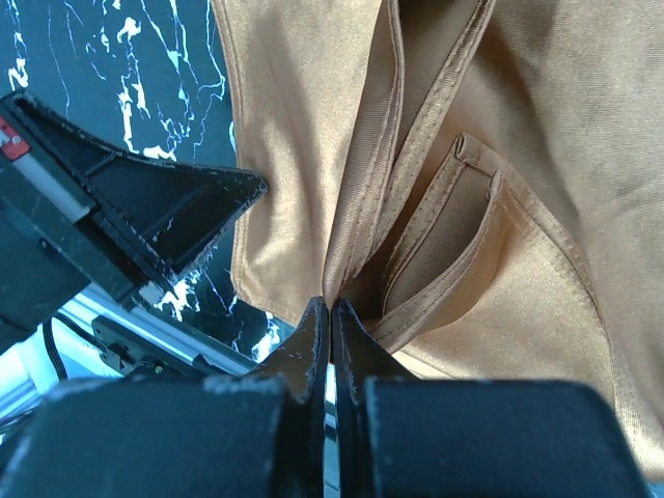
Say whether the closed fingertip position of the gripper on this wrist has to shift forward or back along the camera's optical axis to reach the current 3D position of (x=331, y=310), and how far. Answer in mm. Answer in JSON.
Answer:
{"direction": "back", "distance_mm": 23}

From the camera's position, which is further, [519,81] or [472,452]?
[519,81]

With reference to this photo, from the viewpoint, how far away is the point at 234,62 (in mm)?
219

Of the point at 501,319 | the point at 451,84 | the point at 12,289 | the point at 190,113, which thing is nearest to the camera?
the point at 451,84

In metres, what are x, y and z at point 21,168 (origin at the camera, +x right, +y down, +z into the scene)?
(-0.115, -0.031, 0.147)

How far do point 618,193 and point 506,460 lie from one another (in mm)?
171

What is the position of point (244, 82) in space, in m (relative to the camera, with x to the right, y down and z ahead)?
(-0.051, -0.094, 0.223)

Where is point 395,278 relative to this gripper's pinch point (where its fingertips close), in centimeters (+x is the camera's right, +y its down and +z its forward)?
(2.8, -0.8, 2.7)

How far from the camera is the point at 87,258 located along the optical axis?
160 millimetres

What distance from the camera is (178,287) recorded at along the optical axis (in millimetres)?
338

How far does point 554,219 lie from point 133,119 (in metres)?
0.262

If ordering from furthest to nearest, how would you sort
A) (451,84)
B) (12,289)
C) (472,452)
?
(12,289) > (451,84) > (472,452)

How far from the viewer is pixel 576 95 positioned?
0.152 meters

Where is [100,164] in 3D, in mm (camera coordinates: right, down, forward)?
(-101, -38, 173)

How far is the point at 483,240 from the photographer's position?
0.179m

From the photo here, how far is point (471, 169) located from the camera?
17.3 cm

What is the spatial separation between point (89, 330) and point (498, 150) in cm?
45.1

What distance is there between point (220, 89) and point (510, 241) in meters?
0.177

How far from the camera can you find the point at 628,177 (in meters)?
0.158

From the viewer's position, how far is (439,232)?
6.98 inches

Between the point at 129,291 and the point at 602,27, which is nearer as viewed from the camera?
the point at 602,27

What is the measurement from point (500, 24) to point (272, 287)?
20.3 centimetres

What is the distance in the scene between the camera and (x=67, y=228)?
15.5 centimetres

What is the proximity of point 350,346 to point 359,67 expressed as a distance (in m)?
0.145

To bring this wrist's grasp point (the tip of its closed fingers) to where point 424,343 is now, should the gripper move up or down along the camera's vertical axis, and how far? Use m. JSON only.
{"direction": "down", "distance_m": 0.034}

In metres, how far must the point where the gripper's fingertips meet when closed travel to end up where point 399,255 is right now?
0.044

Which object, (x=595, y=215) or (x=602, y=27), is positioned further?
(x=595, y=215)
